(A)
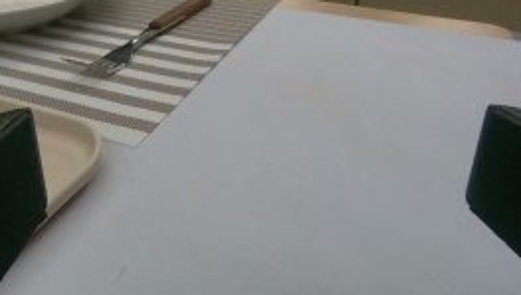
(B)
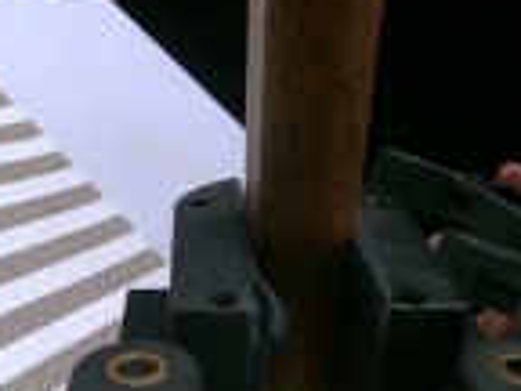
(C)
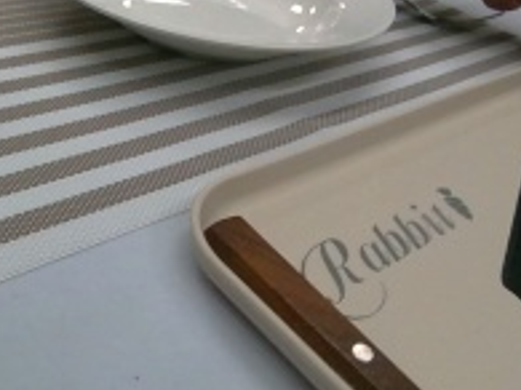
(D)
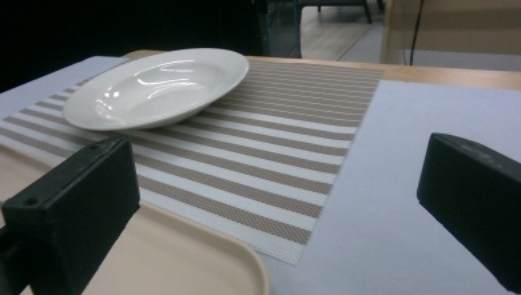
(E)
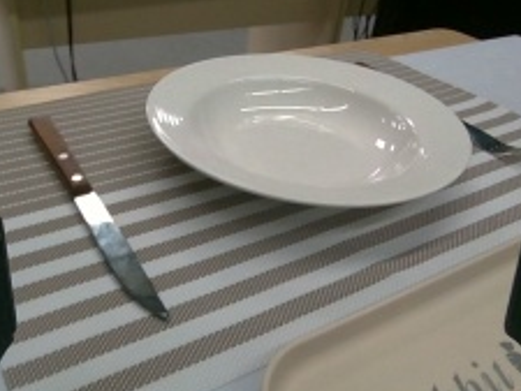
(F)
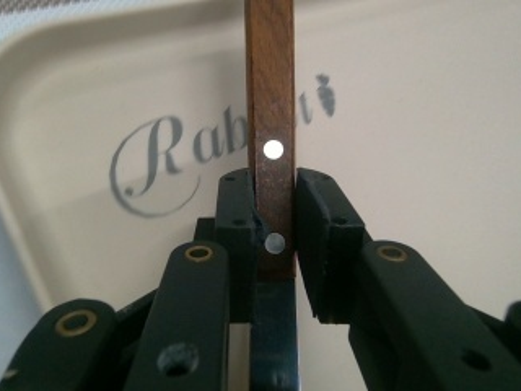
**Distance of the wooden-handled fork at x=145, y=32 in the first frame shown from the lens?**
357 millimeters.

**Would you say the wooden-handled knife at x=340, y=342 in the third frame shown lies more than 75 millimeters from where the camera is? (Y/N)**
Y.

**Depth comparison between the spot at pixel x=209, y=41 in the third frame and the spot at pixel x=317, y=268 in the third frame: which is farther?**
The spot at pixel x=209, y=41 in the third frame.

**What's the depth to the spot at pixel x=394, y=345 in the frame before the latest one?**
232 millimeters.

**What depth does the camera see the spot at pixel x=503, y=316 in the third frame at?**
214 millimeters.

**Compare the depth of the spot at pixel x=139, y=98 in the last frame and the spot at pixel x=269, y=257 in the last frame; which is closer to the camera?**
The spot at pixel x=269, y=257 in the last frame.

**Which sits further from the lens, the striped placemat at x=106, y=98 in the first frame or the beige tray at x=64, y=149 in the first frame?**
The striped placemat.

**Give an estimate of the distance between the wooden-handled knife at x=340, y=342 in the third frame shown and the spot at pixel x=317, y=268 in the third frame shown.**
42 millimeters.

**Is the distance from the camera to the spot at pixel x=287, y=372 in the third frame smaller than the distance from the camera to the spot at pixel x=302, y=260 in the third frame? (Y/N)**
Y.

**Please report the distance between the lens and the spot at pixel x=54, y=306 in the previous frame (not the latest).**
225 millimeters.

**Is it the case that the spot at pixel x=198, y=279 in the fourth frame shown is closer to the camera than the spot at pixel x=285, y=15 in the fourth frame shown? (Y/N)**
Y.

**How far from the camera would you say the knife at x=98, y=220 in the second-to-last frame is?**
274 millimeters.

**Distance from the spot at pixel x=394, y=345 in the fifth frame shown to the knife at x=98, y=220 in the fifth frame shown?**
167 millimeters.

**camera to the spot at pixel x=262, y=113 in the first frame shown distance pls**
271 millimeters.

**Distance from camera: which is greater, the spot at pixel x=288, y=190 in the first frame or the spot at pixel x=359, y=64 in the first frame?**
The spot at pixel x=359, y=64 in the first frame.

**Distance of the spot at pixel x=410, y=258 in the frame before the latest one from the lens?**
289 millimeters.

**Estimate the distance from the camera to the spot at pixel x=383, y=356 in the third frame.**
170 millimeters.

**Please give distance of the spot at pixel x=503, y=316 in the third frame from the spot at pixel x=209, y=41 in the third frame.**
160 millimeters.

